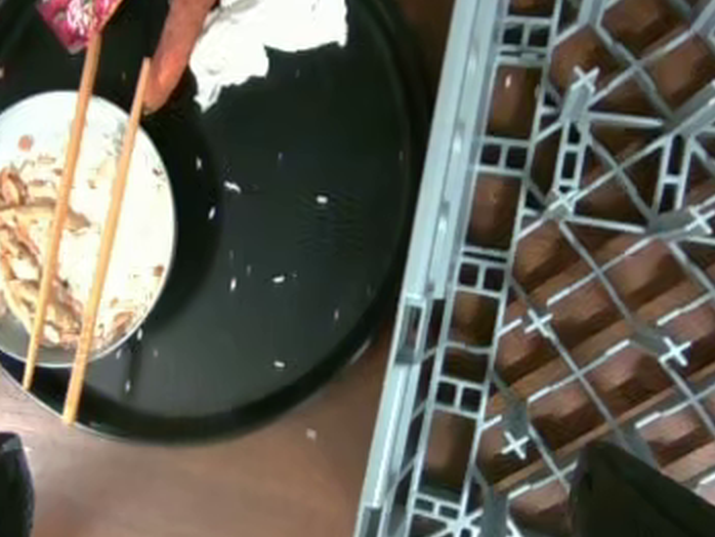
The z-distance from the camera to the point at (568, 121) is thirty-six centimetres.
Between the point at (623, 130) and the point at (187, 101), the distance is twenty-six centimetres.
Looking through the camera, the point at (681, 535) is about seven centimetres away.
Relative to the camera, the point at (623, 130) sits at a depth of thirty-six centimetres.
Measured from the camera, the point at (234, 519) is forty-three centimetres away.
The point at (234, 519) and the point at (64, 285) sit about nineteen centimetres from each other.
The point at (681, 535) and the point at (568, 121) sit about thirty-one centimetres from each other.
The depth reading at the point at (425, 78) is thirty-nine centimetres.
